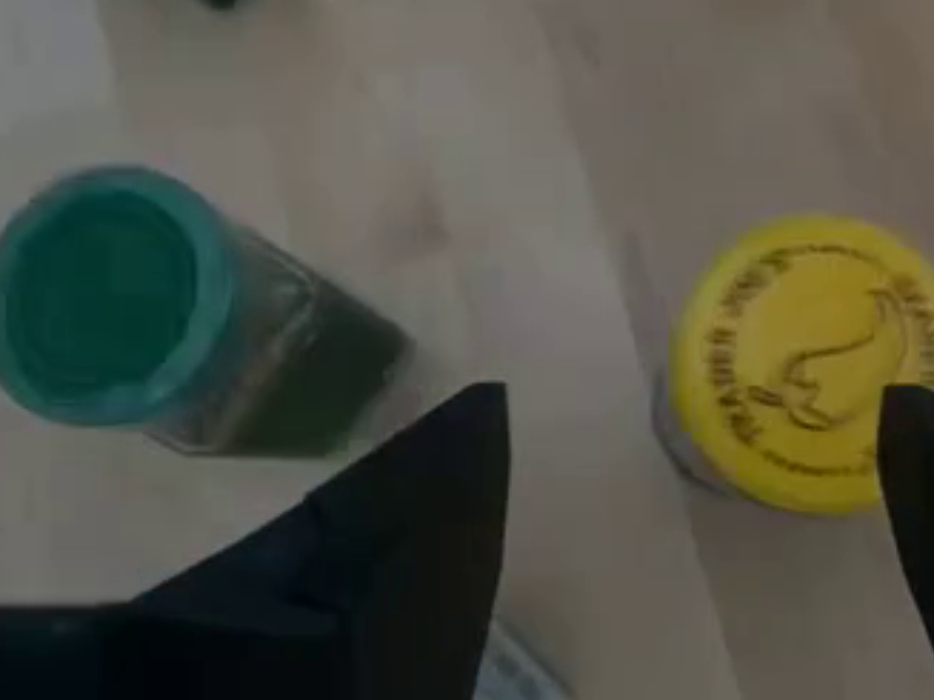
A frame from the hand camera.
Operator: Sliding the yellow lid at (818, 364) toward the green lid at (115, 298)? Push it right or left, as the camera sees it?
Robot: left
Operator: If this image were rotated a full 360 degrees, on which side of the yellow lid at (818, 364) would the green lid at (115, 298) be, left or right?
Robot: left
